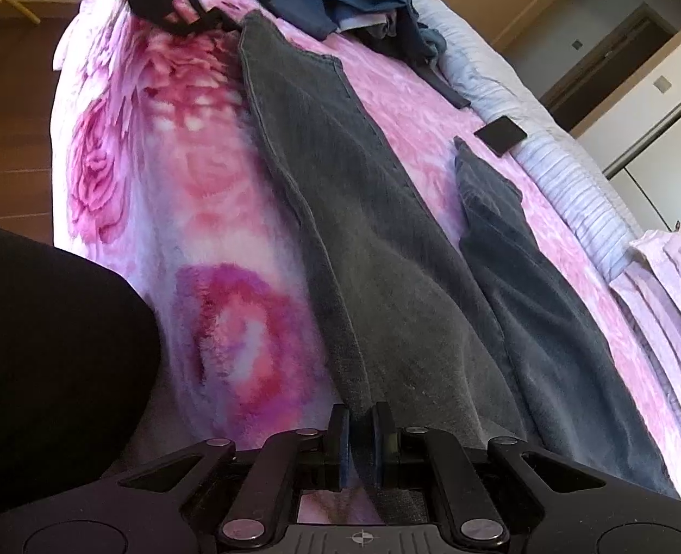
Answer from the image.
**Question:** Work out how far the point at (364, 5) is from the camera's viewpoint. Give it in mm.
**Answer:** It's roughly 566 millimeters from the lens.

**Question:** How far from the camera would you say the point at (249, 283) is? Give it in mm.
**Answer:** Looks like 185 millimeters.

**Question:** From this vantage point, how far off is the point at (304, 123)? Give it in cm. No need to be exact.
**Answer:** Its depth is about 26 centimeters.

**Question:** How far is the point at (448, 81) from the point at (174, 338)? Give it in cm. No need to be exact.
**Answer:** It comes to 100 centimeters.

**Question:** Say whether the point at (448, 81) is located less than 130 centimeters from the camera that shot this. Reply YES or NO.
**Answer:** YES

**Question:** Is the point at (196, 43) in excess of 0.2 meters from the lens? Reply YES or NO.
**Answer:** YES

